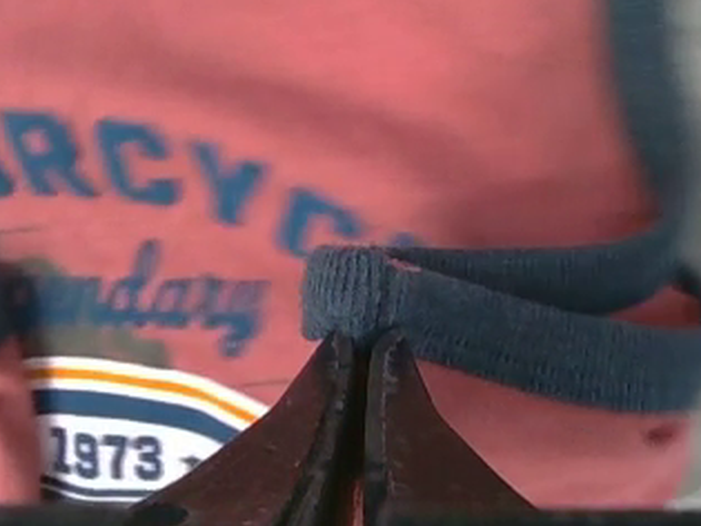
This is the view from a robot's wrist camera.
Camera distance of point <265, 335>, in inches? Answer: 8.8 inches
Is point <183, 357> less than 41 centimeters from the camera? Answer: yep
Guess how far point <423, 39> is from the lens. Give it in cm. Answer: 19.3 centimeters
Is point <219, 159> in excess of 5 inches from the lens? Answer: yep
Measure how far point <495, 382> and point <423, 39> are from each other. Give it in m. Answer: 0.078 meters
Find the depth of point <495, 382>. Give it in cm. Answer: 16.8 centimeters
